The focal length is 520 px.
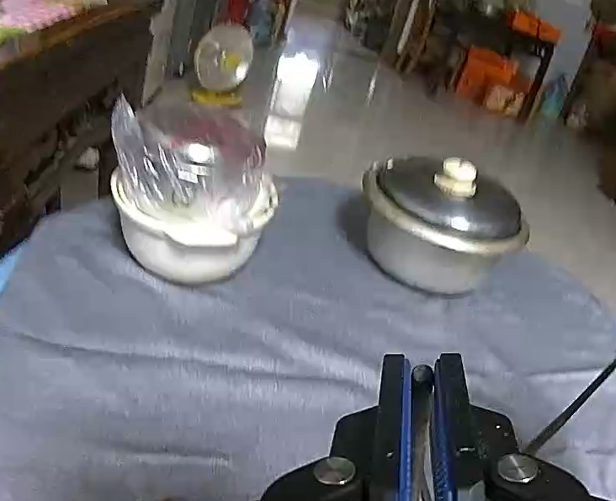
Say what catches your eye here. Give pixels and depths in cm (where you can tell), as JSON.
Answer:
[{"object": "metal pot", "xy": [444, 223], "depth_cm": 56.7}, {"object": "white pot", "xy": [192, 231], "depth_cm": 48.7}, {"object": "grey cloth", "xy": [204, 375], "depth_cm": 45.2}, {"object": "thin dark utensil handle", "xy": [421, 417]}]

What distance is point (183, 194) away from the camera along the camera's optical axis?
47.8 cm

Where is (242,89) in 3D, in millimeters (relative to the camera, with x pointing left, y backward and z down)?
(422, -3040, -966)

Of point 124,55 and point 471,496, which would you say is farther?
point 124,55

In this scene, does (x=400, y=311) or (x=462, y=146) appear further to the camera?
(x=462, y=146)

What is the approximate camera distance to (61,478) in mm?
330

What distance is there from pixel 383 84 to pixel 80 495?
3.917 meters

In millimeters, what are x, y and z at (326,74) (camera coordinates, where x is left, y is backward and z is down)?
(-111, -3711, -1306)

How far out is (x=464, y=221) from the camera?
573 millimetres

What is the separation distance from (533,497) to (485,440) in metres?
0.019

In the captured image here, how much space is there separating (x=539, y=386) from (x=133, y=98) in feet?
2.740

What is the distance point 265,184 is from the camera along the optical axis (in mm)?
562

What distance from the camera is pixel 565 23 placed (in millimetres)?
4166

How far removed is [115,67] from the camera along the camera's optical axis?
76.6 centimetres

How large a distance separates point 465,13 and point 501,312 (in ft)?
12.745

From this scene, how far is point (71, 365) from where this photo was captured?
1.376ft

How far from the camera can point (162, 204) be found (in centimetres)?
48.3

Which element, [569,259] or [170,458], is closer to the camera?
[170,458]
